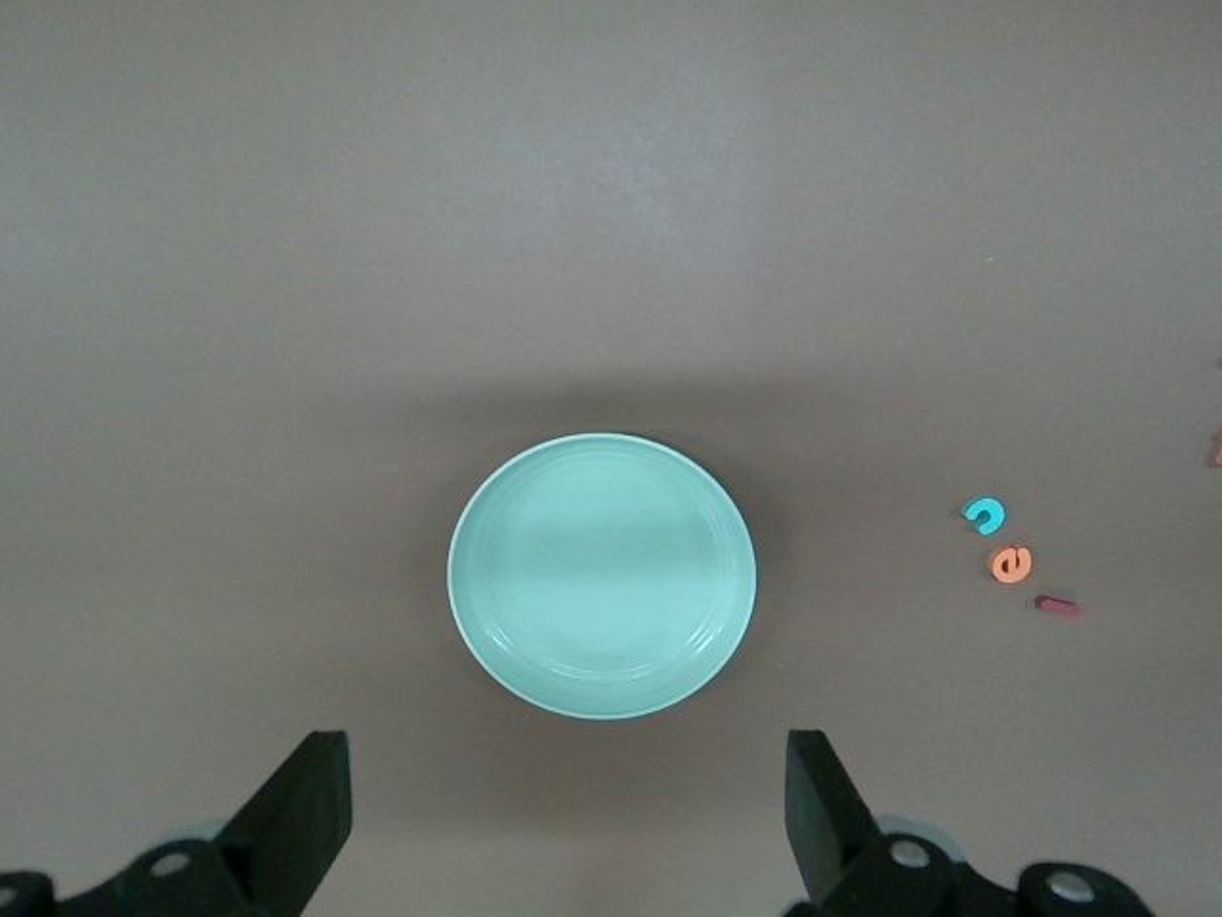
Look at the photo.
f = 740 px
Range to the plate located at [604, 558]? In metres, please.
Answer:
About 0.490m from the camera.
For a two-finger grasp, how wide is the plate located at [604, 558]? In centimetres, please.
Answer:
I'd estimate 19.6cm.
